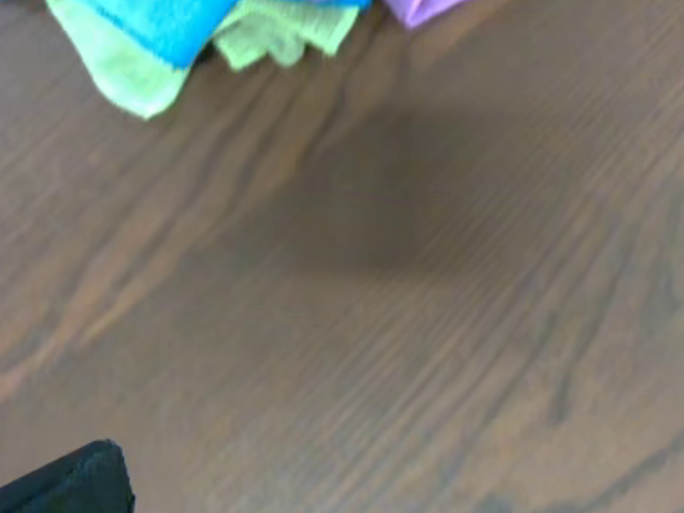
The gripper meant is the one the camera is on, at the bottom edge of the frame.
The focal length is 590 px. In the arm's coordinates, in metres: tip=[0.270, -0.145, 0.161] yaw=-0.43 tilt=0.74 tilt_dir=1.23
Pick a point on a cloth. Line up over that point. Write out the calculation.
Cloth: pixel (272, 24)
Spot straight below the gripper: (435, 478)
Offset right in the image ≈ -0.080 m
Offset up in the image ≈ 0.216 m
Image right, in the arm's axes = (cos(yaw), sin(yaw)) = (cos(-0.43), sin(-0.43)) = (0.909, -0.417)
Image up, in the arm's axes = (-sin(yaw), cos(yaw)) = (0.417, 0.909)
Move = offset right · image right + offset up · image up = -0.080 · (0.909, -0.417) + 0.216 · (0.417, 0.909) = (0.017, 0.230) m
New position = tip + move = (0.270, -0.145) + (0.017, 0.230) = (0.287, 0.085) m
Distance to move = √(0.017² + 0.230²) = 0.231 m
Lined up already (within 0.02 m)? 0.231 ≥ 0.02, so no
